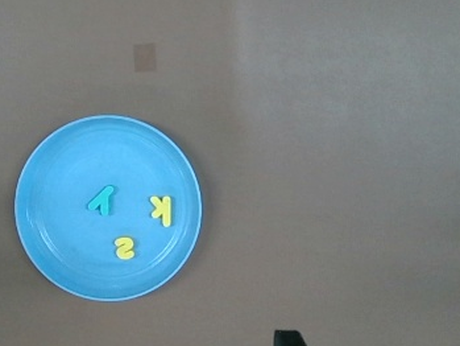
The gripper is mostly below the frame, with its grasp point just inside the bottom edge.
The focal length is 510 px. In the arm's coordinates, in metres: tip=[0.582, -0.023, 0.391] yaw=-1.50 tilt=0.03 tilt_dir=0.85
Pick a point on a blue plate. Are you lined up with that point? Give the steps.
Blue plate: pixel (62, 250)
Where the gripper would land: (157, 182)
Offset right in the picture ≈ -0.105 m
Offset up in the picture ≈ -0.072 m
Picture right, in the arm's axes = (cos(yaw), sin(yaw)) = (cos(-1.50), sin(-1.50)) = (0.071, -0.997)
Picture up, in the arm's axes = (-sin(yaw), cos(yaw)) = (0.997, 0.071)
Move = offset right × picture right + offset up × picture up = -0.105 × (0.071, -0.997) + (-0.072) × (0.997, 0.071) = (-0.079, 0.100) m
Goal = tip + move = (0.582, -0.023) + (-0.079, 0.100) = (0.503, 0.077) m
Distance to move = √((-0.079)² + 0.100²) = 0.127 m
Lined up (within 0.02 m)? 0.127 ≥ 0.02, so no
